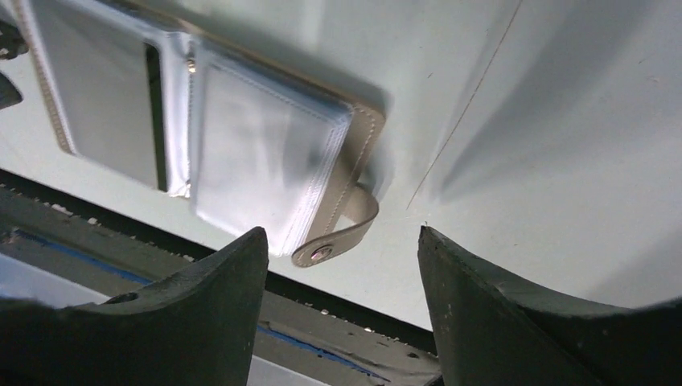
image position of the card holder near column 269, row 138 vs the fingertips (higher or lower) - higher
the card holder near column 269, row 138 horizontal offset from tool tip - left: 1.2 inches
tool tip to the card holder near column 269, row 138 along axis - 1.0 inches
